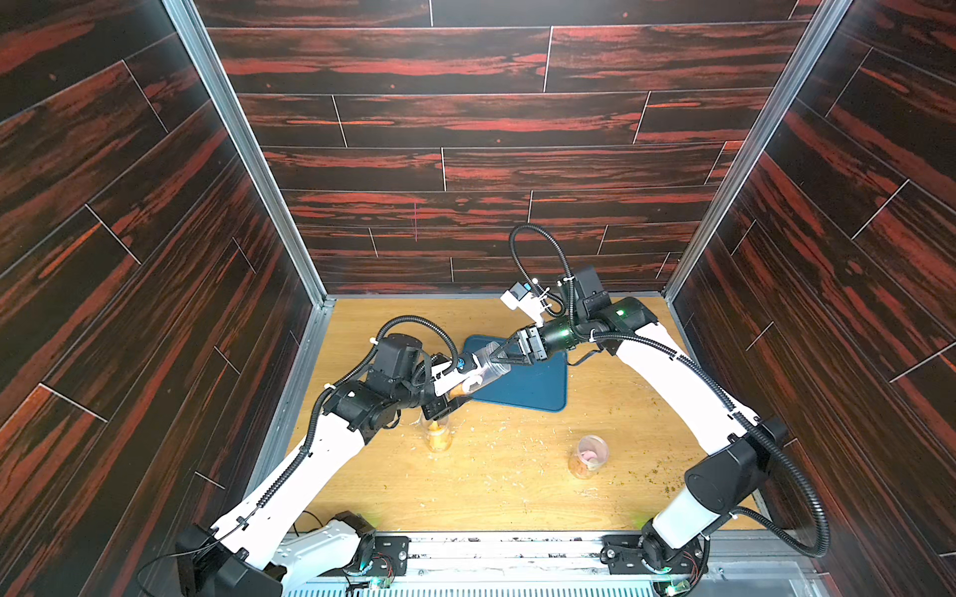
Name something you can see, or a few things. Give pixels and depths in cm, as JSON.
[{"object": "clear jar with pink cookie", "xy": [591, 456], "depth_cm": 83.7}]
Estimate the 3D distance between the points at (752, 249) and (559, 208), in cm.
47.2
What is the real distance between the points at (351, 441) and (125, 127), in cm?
61.8
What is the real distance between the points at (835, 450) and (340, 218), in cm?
122.4
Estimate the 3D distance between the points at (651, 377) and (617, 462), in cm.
45.1
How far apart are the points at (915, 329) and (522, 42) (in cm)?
81.5
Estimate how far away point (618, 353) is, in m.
0.54
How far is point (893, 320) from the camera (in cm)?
58.0
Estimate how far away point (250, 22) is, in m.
0.69
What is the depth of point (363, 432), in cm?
50.1
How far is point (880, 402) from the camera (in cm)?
60.1
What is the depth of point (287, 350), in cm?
106.4
